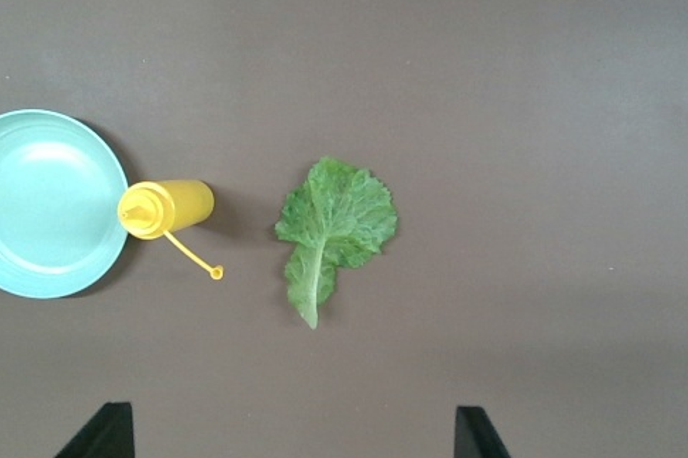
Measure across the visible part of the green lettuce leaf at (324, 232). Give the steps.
Real span ≈ 13.8 cm
Edge pixels: (287, 278), (372, 177)
Apparent span = sqrt((372 - 287)^2 + (278 - 177)^2) = 132 px
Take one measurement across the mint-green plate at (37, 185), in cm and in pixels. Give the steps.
Real span ≈ 19.8 cm
Edge pixels: (36, 109), (36, 297)
Apparent span = 297 - 109 = 188 px
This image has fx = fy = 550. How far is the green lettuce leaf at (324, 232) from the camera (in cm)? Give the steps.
Depth = focal length * real span / apparent span = 550 * 13.8 / 132 = 57.5 cm
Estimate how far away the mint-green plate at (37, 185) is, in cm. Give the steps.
Depth = focal length * real span / apparent span = 550 * 19.8 / 188 = 57.9 cm
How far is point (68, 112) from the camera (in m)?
0.585
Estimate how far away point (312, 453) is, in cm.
61.6
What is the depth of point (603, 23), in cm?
56.1
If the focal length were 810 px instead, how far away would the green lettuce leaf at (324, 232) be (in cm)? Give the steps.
Depth = focal length * real span / apparent span = 810 * 13.8 / 132 = 84.7 cm
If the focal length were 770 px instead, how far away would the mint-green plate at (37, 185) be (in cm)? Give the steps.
Depth = focal length * real span / apparent span = 770 * 19.8 / 188 = 81.1 cm
